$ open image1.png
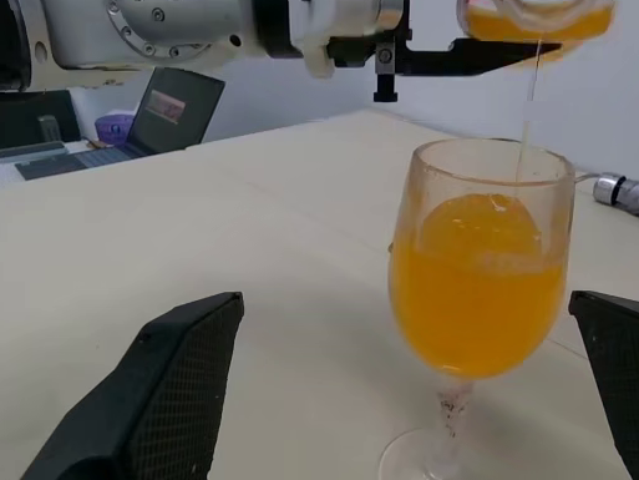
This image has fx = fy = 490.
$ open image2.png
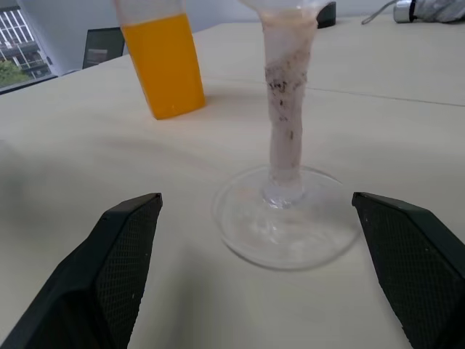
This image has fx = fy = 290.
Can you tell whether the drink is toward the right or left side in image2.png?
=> left
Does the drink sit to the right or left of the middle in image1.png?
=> right
